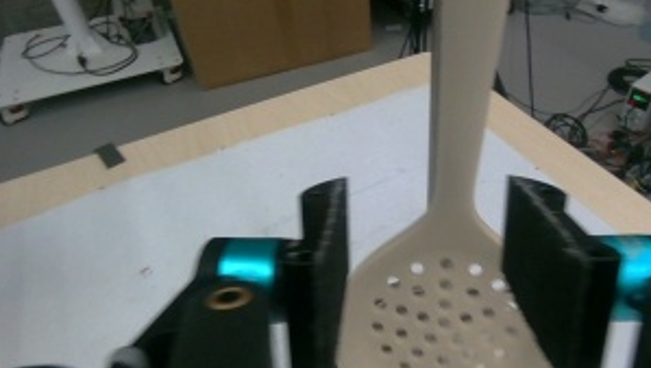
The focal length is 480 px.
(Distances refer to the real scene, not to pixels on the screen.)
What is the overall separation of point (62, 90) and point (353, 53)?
3.609 ft

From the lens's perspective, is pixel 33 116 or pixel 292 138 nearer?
pixel 292 138

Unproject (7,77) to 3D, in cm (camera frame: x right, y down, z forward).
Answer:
(-119.5, -40.3, 194.6)

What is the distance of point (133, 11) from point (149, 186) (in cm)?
182.1

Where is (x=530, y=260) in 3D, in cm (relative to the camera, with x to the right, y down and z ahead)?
(4.0, 1.5, 8.9)

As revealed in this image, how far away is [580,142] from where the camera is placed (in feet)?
4.787

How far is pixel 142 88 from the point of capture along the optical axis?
1.938m

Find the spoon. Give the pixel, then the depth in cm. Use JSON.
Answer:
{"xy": [440, 340], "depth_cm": 19.1}

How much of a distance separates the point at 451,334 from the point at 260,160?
1.122 feet

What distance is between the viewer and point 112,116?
5.921 ft

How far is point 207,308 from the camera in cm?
6.8

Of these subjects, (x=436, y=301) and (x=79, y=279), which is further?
(x=79, y=279)

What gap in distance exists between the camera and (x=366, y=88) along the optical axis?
599 mm

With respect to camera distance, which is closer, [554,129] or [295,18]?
[554,129]

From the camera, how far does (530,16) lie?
7.346ft

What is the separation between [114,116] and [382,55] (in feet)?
3.440

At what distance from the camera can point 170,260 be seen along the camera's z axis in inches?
16.15

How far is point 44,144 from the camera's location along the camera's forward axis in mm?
1714
